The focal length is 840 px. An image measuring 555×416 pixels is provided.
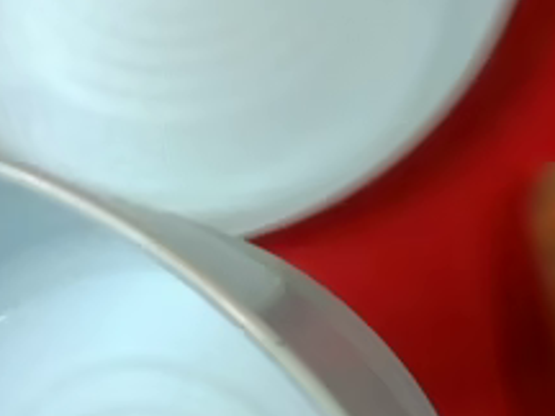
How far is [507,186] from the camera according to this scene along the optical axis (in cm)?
21.2

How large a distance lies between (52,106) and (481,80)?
0.112 meters

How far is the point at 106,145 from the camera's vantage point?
0.776 ft

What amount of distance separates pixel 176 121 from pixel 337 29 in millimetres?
49

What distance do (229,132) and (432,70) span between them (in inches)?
2.17

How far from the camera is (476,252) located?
0.210m

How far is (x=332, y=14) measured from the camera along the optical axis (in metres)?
0.229

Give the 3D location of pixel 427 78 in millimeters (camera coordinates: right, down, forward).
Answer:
(38, -33, 216)

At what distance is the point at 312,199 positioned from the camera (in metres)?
0.211

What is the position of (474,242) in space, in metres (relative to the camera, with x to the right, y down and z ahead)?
(0.050, 0.008, 0.211)

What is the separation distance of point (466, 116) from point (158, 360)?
0.118 meters

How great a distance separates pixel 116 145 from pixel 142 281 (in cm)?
10.8

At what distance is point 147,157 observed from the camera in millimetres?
233

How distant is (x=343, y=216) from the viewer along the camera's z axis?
0.725ft

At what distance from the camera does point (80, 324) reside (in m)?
0.139

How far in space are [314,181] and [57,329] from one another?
92 millimetres

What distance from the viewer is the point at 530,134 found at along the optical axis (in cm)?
21.3

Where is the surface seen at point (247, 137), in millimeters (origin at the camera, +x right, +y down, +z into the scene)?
(-6, -18, 228)
